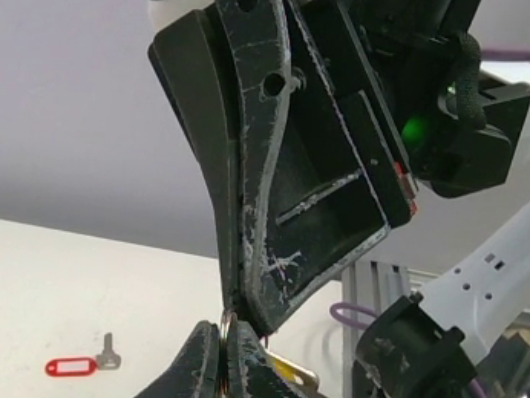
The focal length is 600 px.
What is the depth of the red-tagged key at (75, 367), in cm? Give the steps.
True size ≈ 4.8 cm
Edges: (45, 369), (95, 366)
Size in pixels = √((95 − 45)² + (369 − 366)²) = 50 px
Distance from the camera = focal length × true size / size in pixels = 600 × 4.8 / 50 = 57.6 cm
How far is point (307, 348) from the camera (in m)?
0.657
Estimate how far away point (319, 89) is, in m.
0.205
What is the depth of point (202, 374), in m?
0.105
